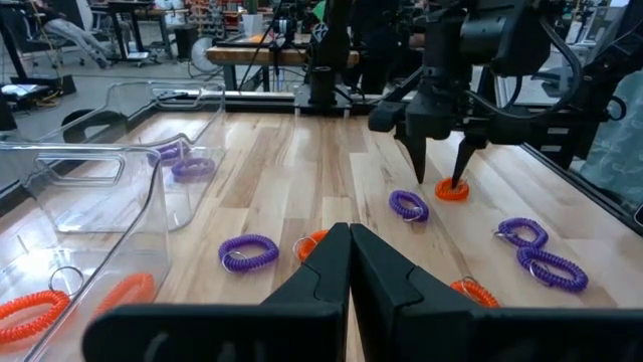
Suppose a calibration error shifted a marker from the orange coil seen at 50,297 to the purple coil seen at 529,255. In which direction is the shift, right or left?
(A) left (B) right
B
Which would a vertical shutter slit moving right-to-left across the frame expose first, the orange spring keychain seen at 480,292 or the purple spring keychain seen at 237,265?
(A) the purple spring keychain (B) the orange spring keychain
B
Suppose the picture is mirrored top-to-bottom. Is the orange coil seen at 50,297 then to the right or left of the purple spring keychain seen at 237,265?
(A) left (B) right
A
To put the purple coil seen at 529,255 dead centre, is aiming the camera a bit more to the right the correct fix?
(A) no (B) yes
B
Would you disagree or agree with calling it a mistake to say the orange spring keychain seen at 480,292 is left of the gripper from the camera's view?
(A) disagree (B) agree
B
